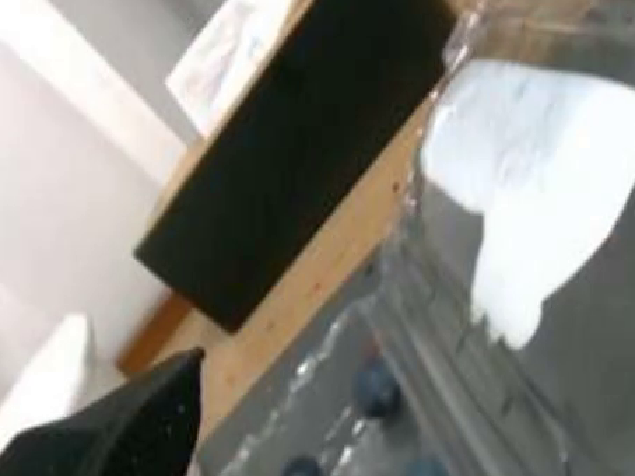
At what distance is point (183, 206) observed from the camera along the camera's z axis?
17.74 inches

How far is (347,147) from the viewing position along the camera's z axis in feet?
1.426

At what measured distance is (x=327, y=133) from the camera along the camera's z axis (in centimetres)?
43.1

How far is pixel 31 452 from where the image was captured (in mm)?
94

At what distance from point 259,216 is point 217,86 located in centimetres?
7.2

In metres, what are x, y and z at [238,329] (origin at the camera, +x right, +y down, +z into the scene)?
(-0.053, 0.049, 0.489)

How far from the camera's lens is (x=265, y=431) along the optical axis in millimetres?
361

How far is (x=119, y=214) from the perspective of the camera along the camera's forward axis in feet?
2.068

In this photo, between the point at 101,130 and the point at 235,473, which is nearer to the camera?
the point at 235,473

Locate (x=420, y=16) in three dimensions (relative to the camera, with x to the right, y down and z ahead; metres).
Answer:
(0.061, -0.096, 0.404)

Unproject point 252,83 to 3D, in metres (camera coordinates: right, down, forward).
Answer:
(-0.036, -0.066, 0.419)

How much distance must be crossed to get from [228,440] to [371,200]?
5.31 inches

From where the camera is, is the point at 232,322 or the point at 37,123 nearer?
the point at 232,322

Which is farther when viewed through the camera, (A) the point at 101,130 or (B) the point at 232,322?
(A) the point at 101,130

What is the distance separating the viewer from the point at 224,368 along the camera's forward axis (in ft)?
1.565

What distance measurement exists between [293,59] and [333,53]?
0.023 metres

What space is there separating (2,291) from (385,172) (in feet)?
1.463

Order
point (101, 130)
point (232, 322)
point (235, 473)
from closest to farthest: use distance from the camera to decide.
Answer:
point (235, 473) < point (232, 322) < point (101, 130)

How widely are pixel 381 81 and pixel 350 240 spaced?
74 mm

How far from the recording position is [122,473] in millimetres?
95

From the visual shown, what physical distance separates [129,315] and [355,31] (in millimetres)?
363

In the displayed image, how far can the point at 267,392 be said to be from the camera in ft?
1.285

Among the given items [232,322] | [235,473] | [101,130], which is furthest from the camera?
[101,130]
